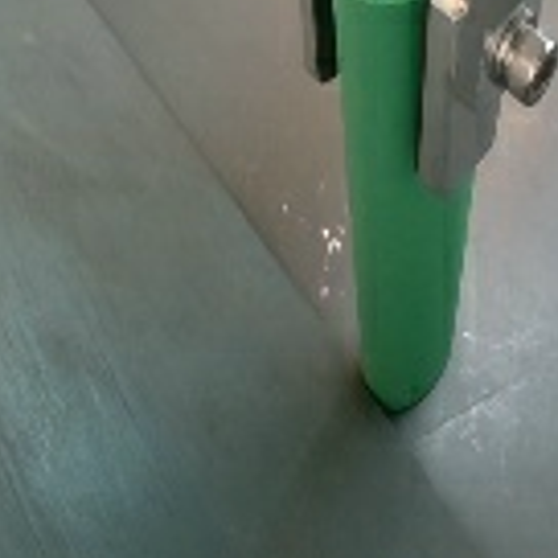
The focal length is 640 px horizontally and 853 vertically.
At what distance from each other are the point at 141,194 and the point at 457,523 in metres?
0.142

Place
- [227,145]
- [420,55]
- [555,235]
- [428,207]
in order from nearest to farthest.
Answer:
[420,55], [428,207], [555,235], [227,145]

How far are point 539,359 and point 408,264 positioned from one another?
4.03 inches

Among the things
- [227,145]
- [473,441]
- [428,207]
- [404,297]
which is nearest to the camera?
[428,207]

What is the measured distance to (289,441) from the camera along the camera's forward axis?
197 mm

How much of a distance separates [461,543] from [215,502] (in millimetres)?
93

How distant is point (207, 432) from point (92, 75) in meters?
0.142

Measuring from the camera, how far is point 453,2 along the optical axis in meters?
0.104

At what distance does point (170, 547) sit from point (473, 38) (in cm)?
10.9

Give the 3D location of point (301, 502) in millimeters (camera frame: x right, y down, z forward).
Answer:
(7, 47, 184)

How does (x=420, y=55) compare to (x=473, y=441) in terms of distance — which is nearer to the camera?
(x=420, y=55)

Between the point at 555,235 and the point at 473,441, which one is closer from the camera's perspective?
the point at 473,441

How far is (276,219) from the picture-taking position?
10.83 inches

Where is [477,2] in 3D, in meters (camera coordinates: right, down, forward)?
(0.034, -0.035, 0.103)

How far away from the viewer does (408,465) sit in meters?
0.223

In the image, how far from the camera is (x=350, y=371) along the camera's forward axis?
0.234 m

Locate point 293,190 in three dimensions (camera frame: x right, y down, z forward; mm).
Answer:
(7, -29, 279)

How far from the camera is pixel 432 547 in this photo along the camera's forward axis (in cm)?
20.2

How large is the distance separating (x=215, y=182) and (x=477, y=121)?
16.4 cm

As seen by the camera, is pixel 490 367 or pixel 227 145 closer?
pixel 490 367

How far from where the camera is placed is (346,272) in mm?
262

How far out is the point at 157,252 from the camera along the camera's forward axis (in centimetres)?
22.0

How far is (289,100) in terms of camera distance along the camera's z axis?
29.7cm
